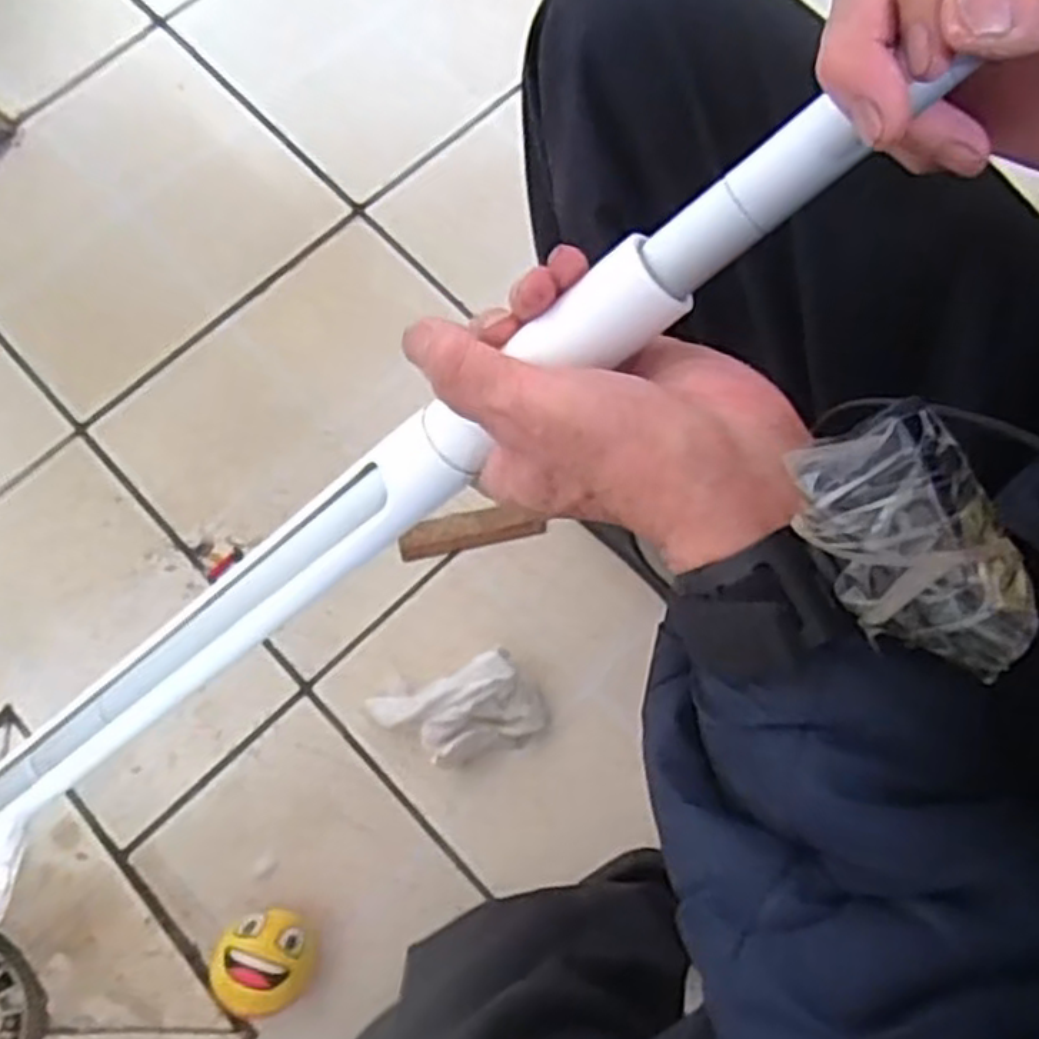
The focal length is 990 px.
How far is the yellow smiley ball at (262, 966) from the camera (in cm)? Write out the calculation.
Opposite edges: (261, 911), (260, 1023)
Real size ≈ 7.6 cm
Apparent size = √((261 - 260)² + (1023 - 911)²) = 112 px
Distance from the camera = focal length · real size / apparent size = 990 · 7.6 / 112 = 67.2 cm
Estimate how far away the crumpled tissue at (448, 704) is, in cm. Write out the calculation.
Opposite edges: (383, 730), (526, 672)
Real size ≈ 11.5 cm
Apparent size = √((526 - 383)² + (730 - 672)²) = 154 px
Distance from the camera = focal length · real size / apparent size = 990 · 11.5 / 154 = 73.9 cm
